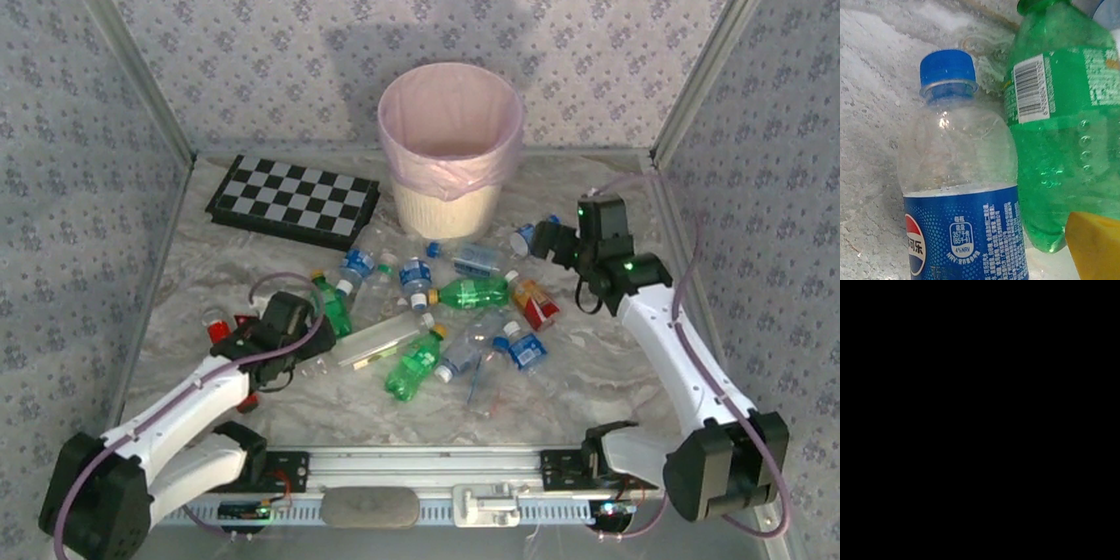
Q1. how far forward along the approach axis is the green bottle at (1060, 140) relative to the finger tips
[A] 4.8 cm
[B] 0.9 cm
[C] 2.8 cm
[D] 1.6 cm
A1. [C] 2.8 cm

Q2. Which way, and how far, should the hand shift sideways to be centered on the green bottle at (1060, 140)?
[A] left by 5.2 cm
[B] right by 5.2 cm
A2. [B] right by 5.2 cm

